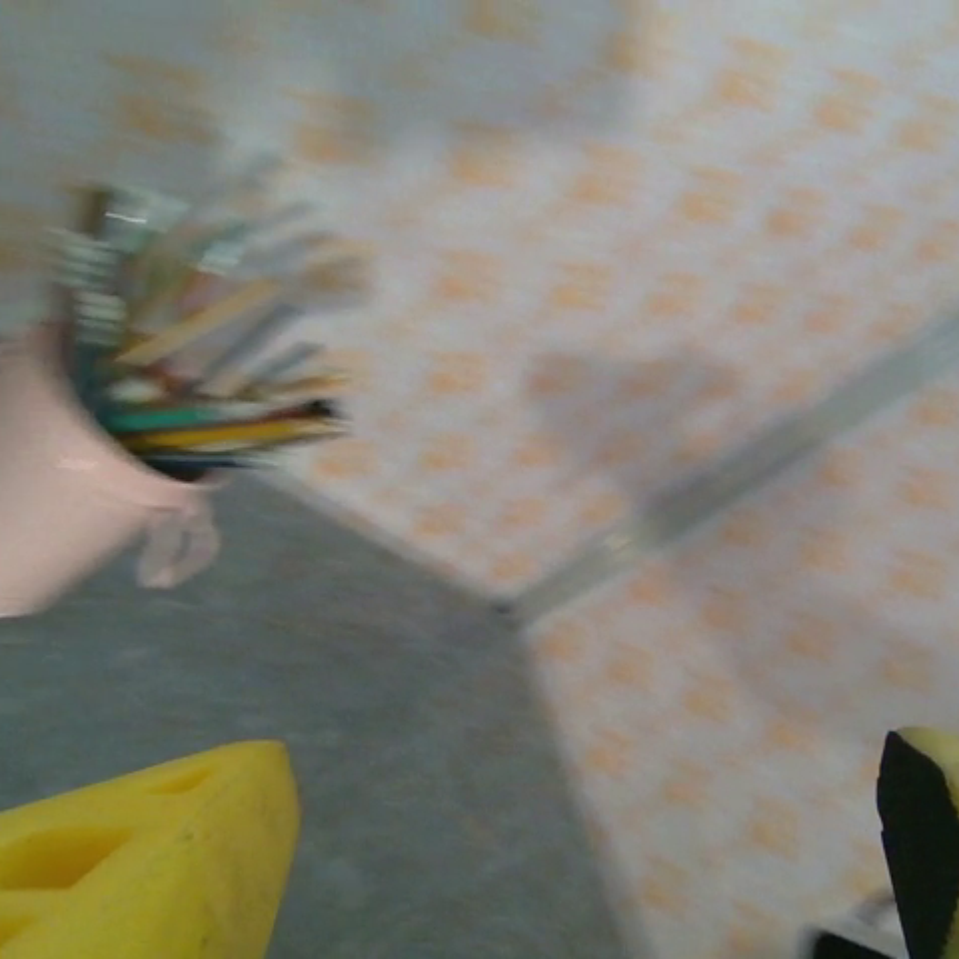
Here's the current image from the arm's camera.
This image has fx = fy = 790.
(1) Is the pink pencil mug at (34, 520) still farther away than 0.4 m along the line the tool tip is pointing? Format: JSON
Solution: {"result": false}
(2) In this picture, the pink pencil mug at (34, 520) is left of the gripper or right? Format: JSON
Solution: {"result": "left"}
